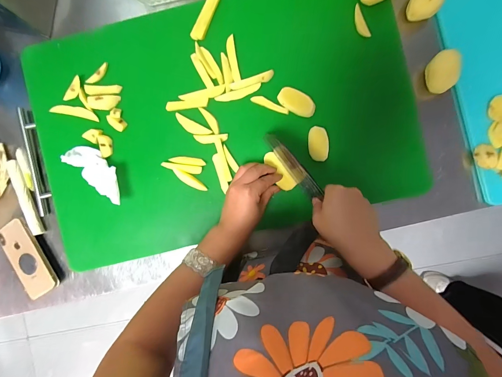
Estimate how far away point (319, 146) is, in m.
0.456
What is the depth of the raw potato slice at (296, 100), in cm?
45.9
